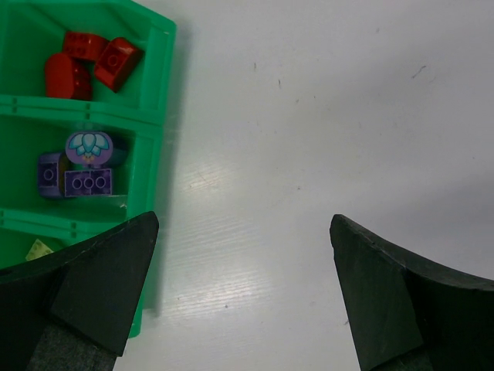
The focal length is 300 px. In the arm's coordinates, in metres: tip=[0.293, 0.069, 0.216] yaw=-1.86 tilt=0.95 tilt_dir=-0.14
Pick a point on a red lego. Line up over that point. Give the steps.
Red lego: at (120, 57)
Going straight down, the gripper lands at: (287, 209)
Error right in the image ≈ -0.192 m
Error up in the image ≈ 0.180 m
Image right, in the arm's axes = (cos(yaw), sin(yaw)) = (cos(-1.86), sin(-1.86)) = (-0.285, -0.958)
Image up, in the arm's axes = (-sin(yaw), cos(yaw)) = (0.958, -0.285)
Move = error right · image right + error up · image up = -0.192 · (-0.285, -0.958) + 0.180 · (0.958, -0.285) = (0.227, 0.133) m
Goal = tip + move = (0.293, 0.069) + (0.227, 0.133) = (0.520, 0.202) m
Distance to move = √(0.227² + 0.133²) = 0.263 m
Lined up before the move (within 0.02 m)? 0.263 ≥ 0.02, so no
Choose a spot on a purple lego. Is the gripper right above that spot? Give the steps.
Purple lego: at (81, 182)
Going straight down, the gripper lands at: (287, 209)
Error right in the image ≈ -0.244 m
Error up in the image ≈ 0.033 m
Image right, in the arm's axes = (cos(yaw), sin(yaw)) = (cos(-1.86), sin(-1.86)) = (-0.285, -0.958)
Image up, in the arm's axes = (-sin(yaw), cos(yaw)) = (0.958, -0.285)
Move = error right · image right + error up · image up = -0.244 · (-0.285, -0.958) + 0.033 · (0.958, -0.285) = (0.101, 0.224) m
Goal = tip + move = (0.293, 0.069) + (0.101, 0.224) = (0.394, 0.293) m
Distance to move = √(0.101² + 0.224²) = 0.246 m
Lined up (within 0.02 m)? 0.246 ≥ 0.02, so no
